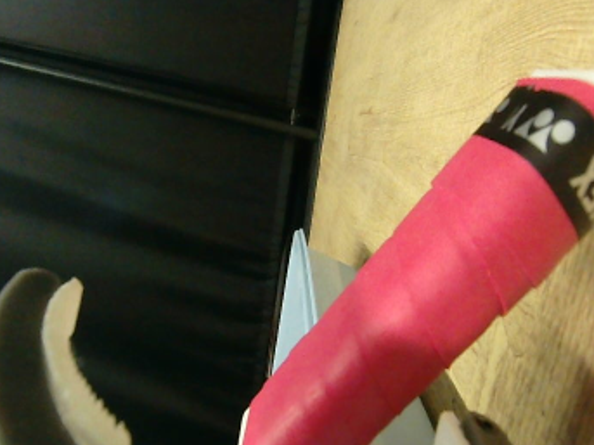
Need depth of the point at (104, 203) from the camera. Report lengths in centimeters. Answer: 69.0 cm
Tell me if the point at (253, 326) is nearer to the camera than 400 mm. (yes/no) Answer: No
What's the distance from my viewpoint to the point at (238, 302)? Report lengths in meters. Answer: 0.738 m
